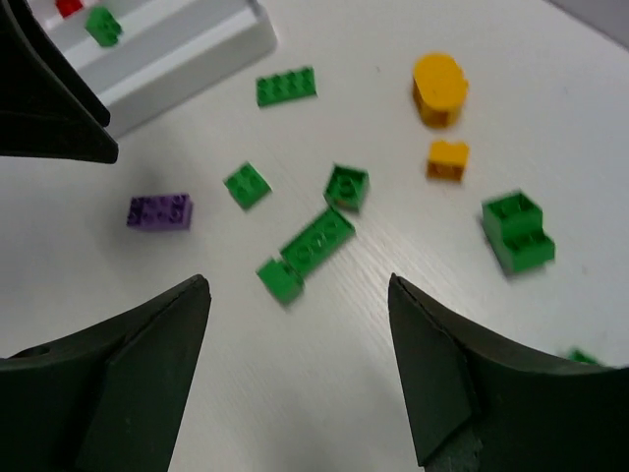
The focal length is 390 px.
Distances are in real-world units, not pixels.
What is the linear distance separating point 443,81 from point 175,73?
0.891 ft

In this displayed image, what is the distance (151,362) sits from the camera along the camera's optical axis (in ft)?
0.322

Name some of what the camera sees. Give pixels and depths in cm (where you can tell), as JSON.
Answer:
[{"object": "red brick", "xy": [68, 7]}, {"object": "green brick", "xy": [103, 24], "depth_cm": 46.6}, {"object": "tray", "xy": [188, 59]}]

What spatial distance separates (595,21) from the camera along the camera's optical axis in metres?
0.350

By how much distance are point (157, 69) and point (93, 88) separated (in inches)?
3.17

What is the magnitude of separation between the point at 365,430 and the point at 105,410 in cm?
25.6

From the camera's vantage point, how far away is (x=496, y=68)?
0.367 metres

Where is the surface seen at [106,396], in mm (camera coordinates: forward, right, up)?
(77, -42, -31)

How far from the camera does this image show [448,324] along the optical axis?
3.78 inches

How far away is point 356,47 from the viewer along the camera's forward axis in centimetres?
41.1

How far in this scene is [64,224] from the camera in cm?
42.0

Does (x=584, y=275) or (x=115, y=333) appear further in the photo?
(x=584, y=275)

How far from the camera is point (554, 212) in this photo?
12.36 inches

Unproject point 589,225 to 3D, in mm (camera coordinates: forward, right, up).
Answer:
(305, 220, 13)

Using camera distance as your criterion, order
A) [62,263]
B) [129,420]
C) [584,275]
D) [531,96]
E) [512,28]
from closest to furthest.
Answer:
[129,420]
[584,275]
[531,96]
[512,28]
[62,263]

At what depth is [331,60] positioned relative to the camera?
1.354 ft

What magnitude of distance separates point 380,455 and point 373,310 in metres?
0.109

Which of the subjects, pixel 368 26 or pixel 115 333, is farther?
pixel 368 26
